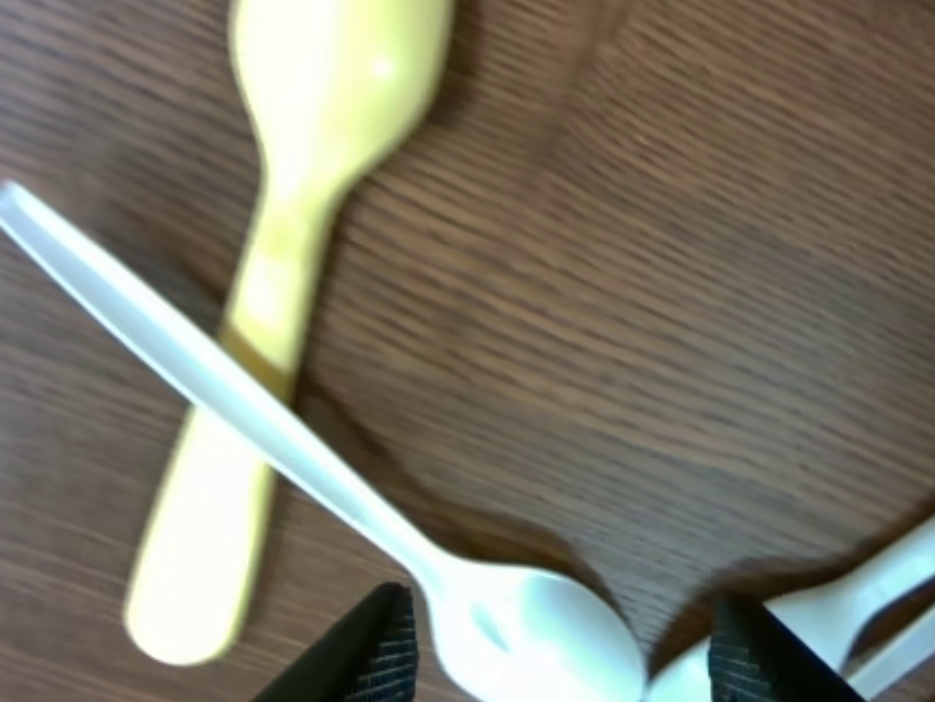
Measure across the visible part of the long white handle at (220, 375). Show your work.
True span ≈ 1.1 cm
Edges: (196, 404), (234, 360)
Span in the image = √((234 − 196)² + (404 − 360)²) = 58 px
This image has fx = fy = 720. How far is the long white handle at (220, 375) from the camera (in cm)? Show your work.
Depth = focal length × true span ÷ span in the image = 720 × 1.1 ÷ 58 = 13.7 cm
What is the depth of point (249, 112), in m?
0.129
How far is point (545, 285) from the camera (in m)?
0.144
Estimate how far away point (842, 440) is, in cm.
16.1
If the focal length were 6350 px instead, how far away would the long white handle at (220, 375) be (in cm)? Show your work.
Depth = focal length × true span ÷ span in the image = 6350 × 1.1 ÷ 58 = 120.4 cm
